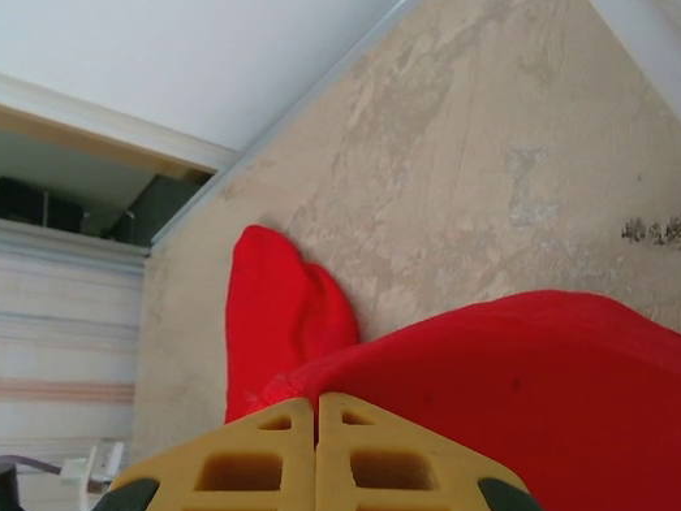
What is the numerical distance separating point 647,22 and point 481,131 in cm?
18.7

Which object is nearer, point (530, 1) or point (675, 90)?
point (675, 90)

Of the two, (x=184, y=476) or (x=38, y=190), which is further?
(x=38, y=190)

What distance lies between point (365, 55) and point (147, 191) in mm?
3433

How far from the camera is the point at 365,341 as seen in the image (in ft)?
1.379

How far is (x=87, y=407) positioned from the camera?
836 millimetres

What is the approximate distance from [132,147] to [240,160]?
0.673 feet

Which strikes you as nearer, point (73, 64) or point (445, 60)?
point (445, 60)

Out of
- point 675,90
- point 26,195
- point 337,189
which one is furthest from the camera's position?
point 26,195

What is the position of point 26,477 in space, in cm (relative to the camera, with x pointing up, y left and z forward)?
(-33.3, 47.0, 75.3)

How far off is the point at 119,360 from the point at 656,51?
90.9cm

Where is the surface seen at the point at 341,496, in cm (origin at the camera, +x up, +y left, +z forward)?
(-2.8, 0.0, 6.2)

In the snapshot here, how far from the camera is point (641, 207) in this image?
0.272m

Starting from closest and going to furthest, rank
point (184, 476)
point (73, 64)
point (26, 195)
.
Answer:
1. point (184, 476)
2. point (73, 64)
3. point (26, 195)

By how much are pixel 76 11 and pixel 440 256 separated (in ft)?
1.568

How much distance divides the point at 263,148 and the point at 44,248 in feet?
1.595

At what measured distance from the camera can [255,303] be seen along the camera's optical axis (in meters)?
0.538

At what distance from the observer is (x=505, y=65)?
14.06 inches

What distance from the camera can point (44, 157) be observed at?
317.0 cm

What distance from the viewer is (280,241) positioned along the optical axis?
1.753 ft

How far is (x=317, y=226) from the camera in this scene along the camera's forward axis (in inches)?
19.89

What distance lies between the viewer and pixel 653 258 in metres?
0.263

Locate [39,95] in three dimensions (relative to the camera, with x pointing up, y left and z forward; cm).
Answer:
(21.4, 40.2, 65.4)
